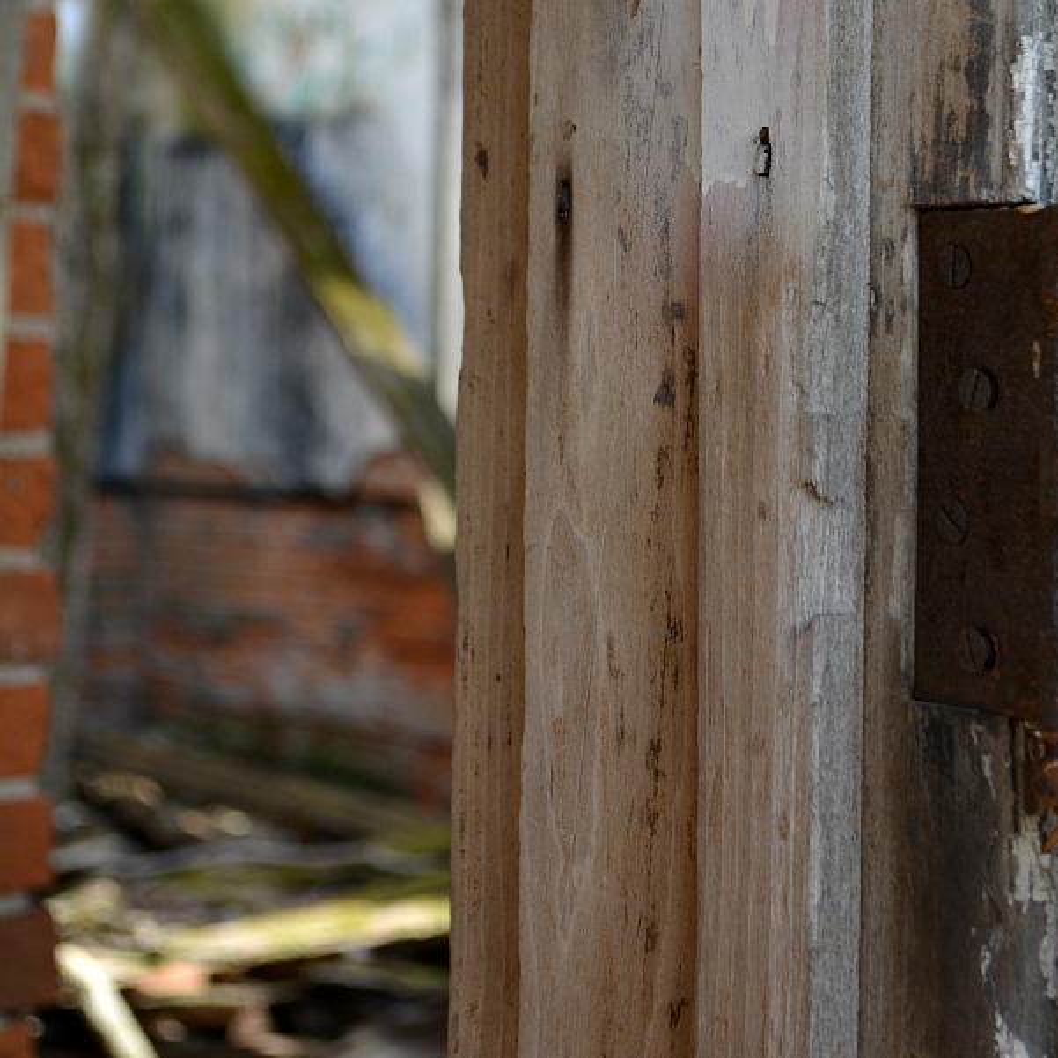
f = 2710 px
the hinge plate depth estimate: 567 millimeters
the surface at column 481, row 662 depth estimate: 632 millimeters
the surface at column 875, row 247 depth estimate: 583 millimeters
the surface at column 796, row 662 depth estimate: 583 millimeters
